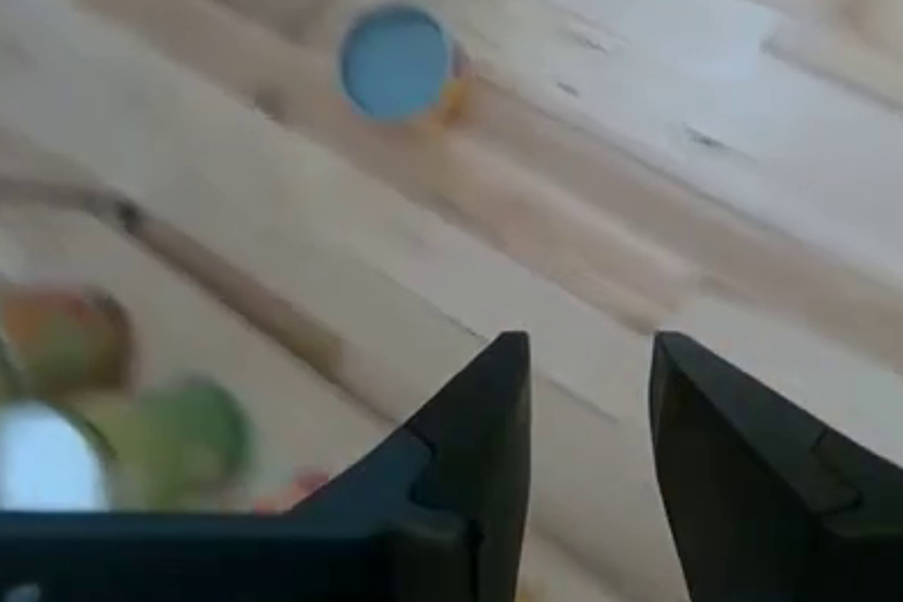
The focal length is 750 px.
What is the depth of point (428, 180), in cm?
42.0
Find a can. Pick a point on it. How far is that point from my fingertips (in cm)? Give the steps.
Where the fingertips would meet: pixel (591, 365), depth: about 10.9 cm
Can: pixel (403, 58), depth: about 40.0 cm
Ahead = object depth - fingertip depth = 40.0 - 10.9 = 29.1 cm
Right of the fingertips: about -7.2 cm
Down from the fingertips: about -11.4 cm
Distance = sqrt(ahead^2 + right^2 + down^2) = sqrt(29.1^2 + (-7.2)^2 + (-11.4)^2) = 32.1 cm
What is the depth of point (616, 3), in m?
0.40
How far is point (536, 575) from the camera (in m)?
0.35
